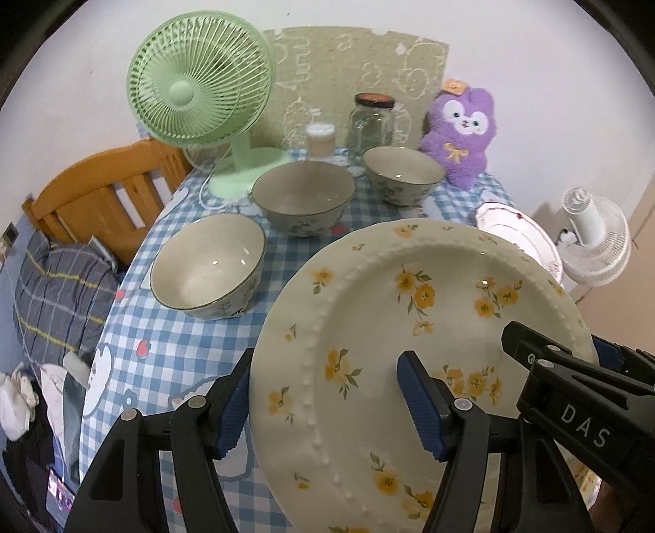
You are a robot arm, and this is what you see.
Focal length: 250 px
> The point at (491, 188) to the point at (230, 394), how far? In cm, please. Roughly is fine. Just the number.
57
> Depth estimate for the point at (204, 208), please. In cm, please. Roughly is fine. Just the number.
37
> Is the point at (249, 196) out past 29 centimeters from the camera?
yes
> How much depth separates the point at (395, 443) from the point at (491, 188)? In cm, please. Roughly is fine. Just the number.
32
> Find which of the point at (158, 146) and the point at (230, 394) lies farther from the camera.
point at (158, 146)
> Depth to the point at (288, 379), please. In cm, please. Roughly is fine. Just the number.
10
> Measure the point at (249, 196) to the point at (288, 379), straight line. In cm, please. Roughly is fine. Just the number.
36
